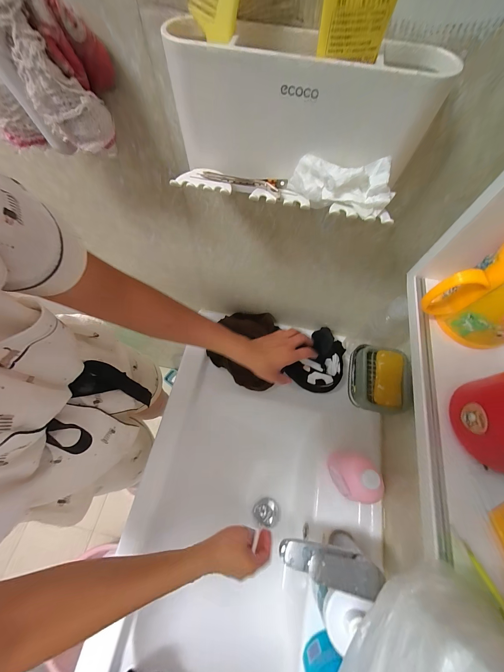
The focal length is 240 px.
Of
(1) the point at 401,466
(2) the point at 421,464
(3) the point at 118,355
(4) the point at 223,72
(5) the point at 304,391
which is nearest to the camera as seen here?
(4) the point at 223,72

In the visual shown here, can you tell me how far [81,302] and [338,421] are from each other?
56.2cm

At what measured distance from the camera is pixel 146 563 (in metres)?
0.353

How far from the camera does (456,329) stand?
27.2cm

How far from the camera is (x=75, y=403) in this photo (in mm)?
365

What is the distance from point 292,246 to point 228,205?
12.0cm

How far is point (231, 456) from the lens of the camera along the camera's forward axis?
0.628 m

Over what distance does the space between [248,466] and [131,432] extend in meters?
0.302

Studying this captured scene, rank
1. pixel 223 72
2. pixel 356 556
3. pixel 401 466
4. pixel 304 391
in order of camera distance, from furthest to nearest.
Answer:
pixel 304 391, pixel 401 466, pixel 356 556, pixel 223 72

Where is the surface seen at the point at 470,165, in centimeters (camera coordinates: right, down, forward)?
(22.3, -17.4, 24.9)

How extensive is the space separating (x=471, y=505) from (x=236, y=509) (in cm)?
53.2

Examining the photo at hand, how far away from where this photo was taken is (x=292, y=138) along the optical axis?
0.772 ft

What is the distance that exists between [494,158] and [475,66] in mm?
88

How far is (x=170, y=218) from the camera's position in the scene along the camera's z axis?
0.400m

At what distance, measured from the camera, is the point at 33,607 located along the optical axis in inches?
10.50

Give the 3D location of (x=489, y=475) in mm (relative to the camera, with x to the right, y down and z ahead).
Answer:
(215, 126, 222)

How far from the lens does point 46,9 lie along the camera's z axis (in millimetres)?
187

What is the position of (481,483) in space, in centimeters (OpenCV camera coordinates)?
(20.6, 13.3, 22.0)

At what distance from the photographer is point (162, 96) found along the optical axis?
0.251 metres

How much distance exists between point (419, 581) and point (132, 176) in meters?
0.520

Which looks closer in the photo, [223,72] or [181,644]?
[223,72]

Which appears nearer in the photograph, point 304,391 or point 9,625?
point 9,625

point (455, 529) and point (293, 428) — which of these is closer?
point (455, 529)
